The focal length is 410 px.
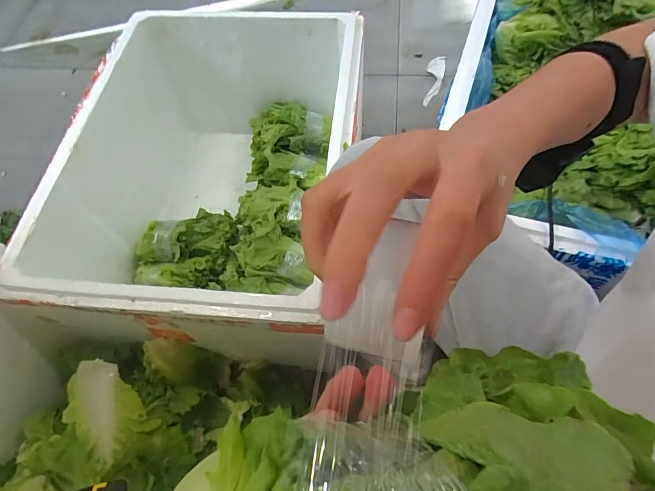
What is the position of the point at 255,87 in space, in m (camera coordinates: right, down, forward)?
(-0.157, -0.347, 0.920)

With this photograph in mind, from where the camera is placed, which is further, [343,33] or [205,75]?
[205,75]

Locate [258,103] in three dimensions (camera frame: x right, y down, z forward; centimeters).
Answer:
(-15.8, -32.5, 95.7)

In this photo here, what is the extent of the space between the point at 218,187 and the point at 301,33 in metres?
0.36

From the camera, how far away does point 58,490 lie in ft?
1.54

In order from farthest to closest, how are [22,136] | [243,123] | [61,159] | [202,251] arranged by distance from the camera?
[22,136]
[243,123]
[202,251]
[61,159]

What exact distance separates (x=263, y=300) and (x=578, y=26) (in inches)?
27.07

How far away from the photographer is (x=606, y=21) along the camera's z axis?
0.67 meters

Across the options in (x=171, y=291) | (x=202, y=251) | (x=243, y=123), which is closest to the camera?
(x=171, y=291)

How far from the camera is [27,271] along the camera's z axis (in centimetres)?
53.1

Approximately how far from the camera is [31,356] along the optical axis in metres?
0.60

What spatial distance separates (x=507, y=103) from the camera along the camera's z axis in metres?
0.25

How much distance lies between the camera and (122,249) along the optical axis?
73.8 centimetres

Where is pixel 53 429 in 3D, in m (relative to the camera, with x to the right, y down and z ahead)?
(-0.380, 0.256, 0.576)

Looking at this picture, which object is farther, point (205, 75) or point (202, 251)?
point (205, 75)

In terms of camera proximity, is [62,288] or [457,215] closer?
[457,215]

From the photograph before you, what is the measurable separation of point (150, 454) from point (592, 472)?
568 millimetres

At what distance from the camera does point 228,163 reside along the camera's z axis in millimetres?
954

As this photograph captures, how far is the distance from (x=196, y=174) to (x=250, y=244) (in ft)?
1.01

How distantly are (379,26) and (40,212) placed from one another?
3.275 feet

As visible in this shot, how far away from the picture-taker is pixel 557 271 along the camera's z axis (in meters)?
0.44

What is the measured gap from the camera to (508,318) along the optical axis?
410 mm

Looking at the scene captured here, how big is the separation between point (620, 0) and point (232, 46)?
0.67 meters
